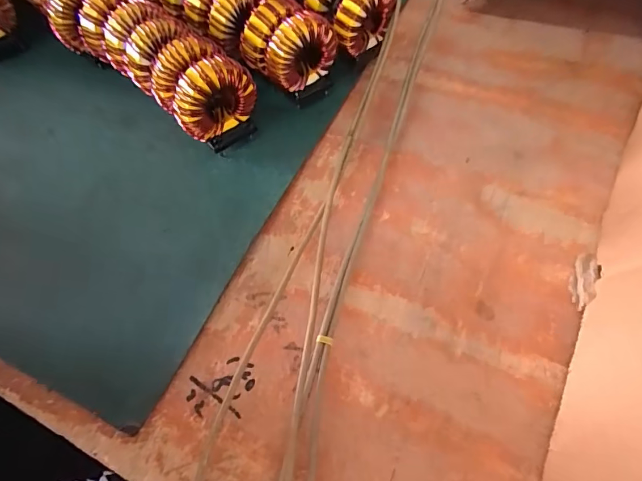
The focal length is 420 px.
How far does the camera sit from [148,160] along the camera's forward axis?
0.275m

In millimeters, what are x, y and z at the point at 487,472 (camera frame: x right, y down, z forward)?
(70, 97, 177)

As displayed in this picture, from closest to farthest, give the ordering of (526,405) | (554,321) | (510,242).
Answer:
(526,405)
(554,321)
(510,242)

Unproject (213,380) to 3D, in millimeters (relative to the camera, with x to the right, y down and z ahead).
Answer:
(-52, 68, 205)

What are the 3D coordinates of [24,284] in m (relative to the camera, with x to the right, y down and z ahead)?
(-0.160, 0.024, 0.228)

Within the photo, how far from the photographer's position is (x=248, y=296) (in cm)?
22.7

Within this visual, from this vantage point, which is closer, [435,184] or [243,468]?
[243,468]

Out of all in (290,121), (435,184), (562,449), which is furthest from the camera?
(290,121)

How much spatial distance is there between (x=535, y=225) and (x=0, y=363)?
0.957 ft

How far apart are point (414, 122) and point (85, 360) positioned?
240 mm

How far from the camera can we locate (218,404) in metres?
0.199

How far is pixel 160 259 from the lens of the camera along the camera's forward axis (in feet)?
0.771

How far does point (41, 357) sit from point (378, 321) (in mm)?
169

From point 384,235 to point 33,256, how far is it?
19.9cm

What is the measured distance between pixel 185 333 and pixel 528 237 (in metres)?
0.194

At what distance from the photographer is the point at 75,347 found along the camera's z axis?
21.0 centimetres

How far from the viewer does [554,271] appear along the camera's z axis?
0.226 m

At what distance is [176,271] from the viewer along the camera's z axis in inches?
9.09

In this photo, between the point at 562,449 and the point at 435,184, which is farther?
the point at 435,184

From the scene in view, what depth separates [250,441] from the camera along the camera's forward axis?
0.620ft

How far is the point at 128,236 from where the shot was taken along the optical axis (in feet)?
0.799

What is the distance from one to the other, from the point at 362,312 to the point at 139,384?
11.2cm

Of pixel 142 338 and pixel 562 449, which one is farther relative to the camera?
pixel 142 338
